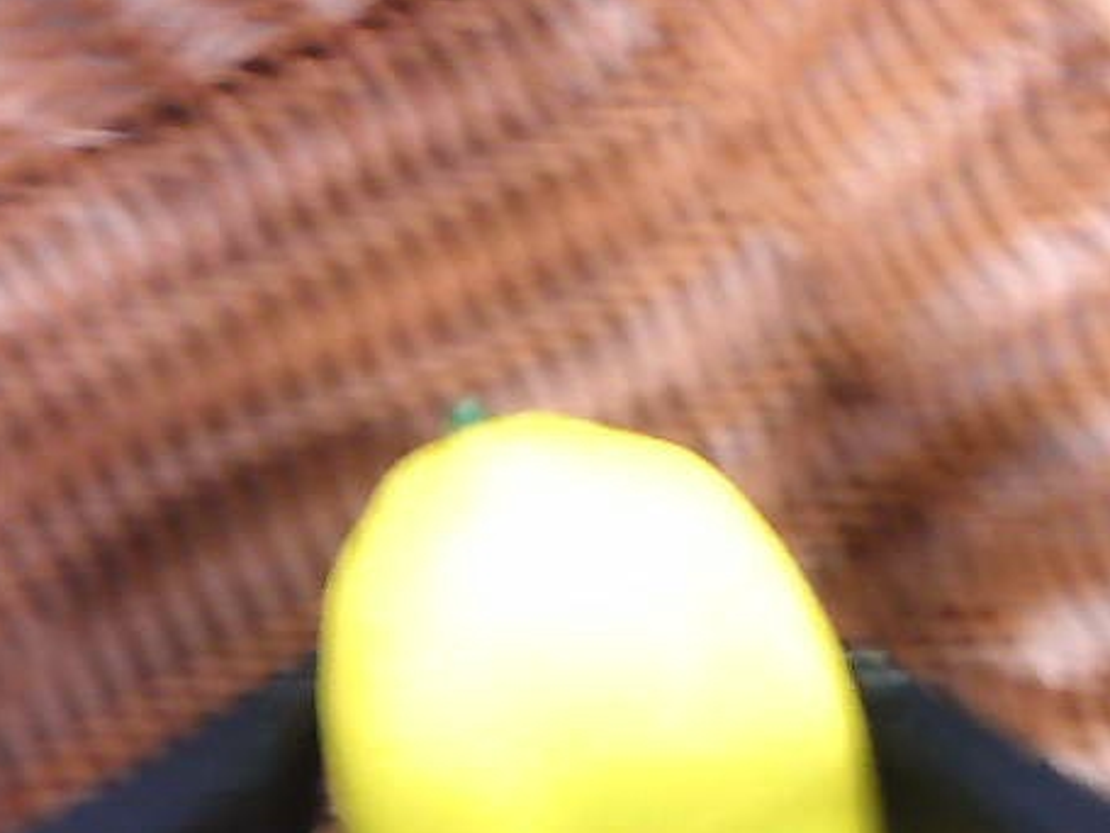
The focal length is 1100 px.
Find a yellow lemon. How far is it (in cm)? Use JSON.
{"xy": [595, 724], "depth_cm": 9.7}
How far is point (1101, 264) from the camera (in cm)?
12.1
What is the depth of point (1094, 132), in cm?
11.5
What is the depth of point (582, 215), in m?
0.161
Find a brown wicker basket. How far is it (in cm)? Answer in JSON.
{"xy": [157, 237], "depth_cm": 15.8}
